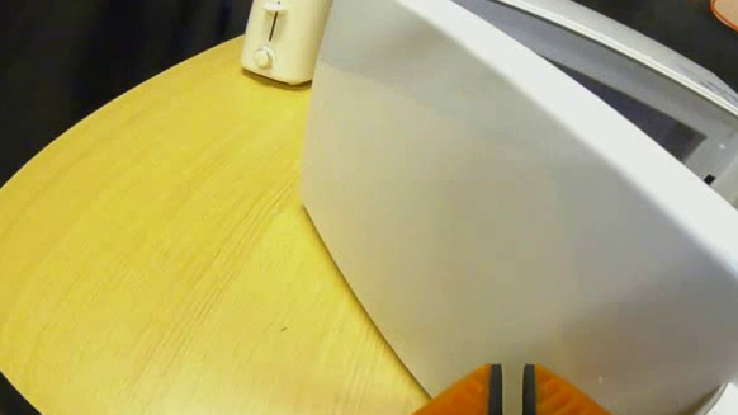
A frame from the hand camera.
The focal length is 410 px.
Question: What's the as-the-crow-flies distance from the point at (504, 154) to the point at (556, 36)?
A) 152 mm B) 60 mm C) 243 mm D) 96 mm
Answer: A

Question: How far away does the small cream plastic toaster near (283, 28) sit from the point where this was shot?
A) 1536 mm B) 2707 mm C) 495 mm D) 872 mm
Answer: C

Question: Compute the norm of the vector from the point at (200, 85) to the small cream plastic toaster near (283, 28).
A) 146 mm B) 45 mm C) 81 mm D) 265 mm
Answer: A

